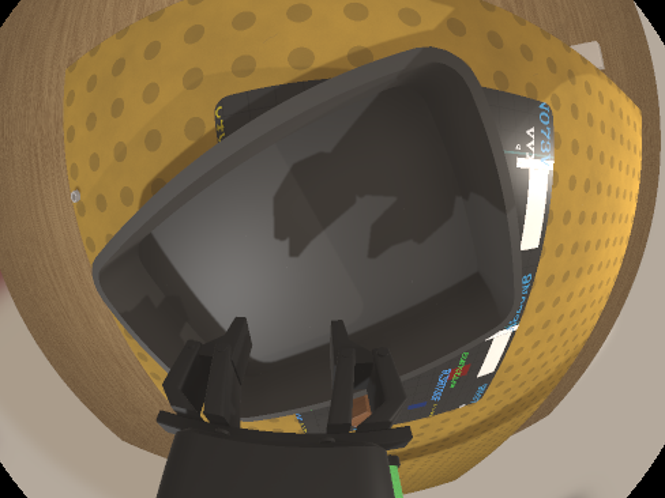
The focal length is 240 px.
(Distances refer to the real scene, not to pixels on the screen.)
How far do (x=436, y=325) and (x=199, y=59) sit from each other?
0.243 meters

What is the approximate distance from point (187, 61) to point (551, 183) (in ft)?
0.950

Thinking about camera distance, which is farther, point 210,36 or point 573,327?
point 573,327

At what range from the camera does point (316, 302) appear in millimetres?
170

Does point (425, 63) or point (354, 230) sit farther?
point (354, 230)

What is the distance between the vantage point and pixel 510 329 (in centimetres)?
20.6

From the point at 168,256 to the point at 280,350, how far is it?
11.6cm

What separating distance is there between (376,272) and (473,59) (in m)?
0.166

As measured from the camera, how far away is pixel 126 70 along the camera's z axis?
3.74 inches

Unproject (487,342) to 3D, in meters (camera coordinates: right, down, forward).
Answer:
(0.163, 0.099, 0.209)

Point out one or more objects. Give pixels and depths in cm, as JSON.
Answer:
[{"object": "bin", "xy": [331, 233], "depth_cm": 15.0}]

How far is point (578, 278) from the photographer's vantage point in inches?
7.53

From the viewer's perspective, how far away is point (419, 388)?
0.229 metres

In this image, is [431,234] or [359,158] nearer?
[359,158]

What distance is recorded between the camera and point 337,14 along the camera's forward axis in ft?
0.322

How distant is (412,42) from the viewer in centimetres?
10.7

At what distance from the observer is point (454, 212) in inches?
5.86

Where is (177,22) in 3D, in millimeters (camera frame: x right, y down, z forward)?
(-103, -152, 88)
